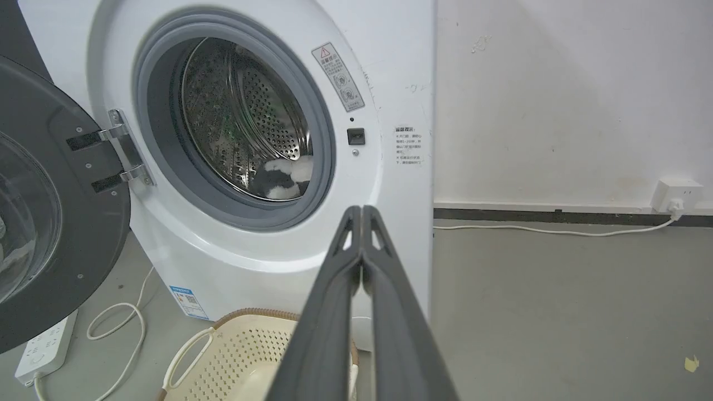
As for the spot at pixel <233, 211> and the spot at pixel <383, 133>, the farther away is the spot at pixel <233, 211>.
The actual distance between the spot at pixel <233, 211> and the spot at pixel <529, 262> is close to 771 millimetres.
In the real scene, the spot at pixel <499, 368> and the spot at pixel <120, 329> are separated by 950 millimetres, point to point.
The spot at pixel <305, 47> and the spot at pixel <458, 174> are 690 millimetres apart.
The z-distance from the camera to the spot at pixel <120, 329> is 719 millimetres.
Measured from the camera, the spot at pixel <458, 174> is 874 millimetres away.
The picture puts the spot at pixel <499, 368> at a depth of 525 millimetres.
